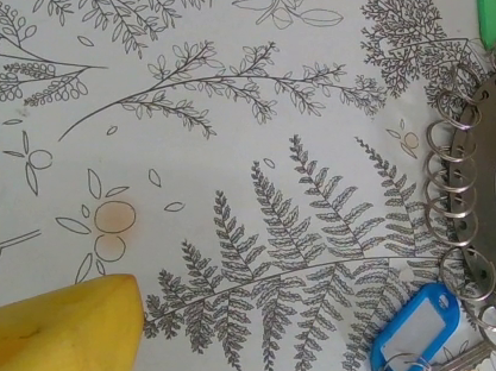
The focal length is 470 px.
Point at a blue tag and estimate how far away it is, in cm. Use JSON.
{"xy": [425, 324], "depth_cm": 18.8}
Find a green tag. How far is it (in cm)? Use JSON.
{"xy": [494, 8], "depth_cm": 24.5}
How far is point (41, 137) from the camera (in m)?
0.153
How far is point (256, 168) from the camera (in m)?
0.179
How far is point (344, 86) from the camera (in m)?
0.203
